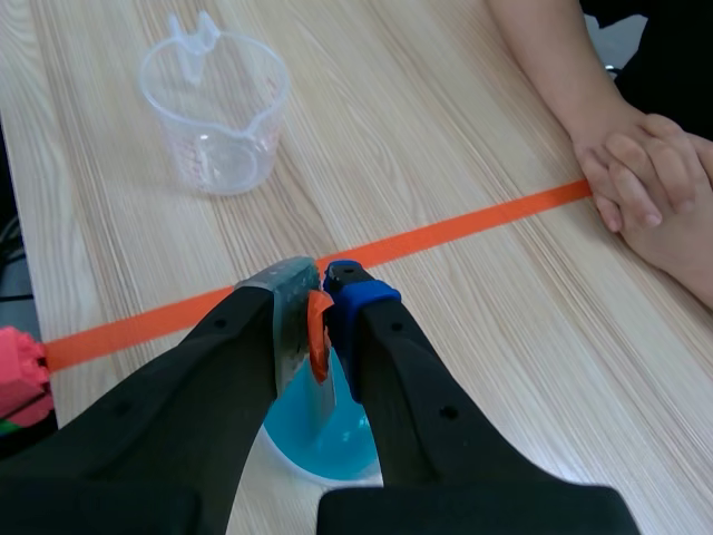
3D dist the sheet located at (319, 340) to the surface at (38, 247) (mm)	274
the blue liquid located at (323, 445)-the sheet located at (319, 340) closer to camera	sheet
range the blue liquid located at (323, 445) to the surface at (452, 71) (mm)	414
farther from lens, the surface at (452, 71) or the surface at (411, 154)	surface at (452, 71)
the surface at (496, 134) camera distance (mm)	449
